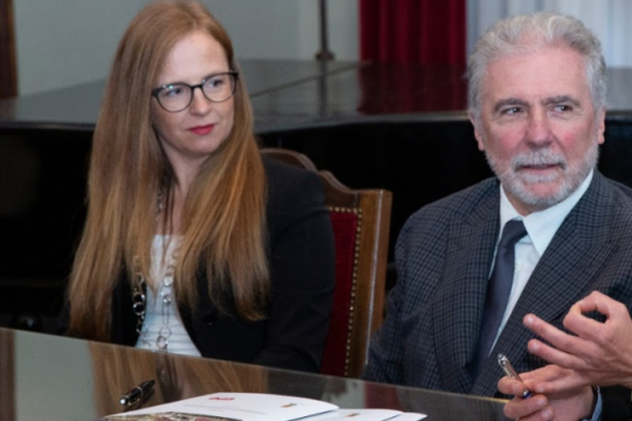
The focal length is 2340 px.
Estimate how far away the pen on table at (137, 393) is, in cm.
287.2
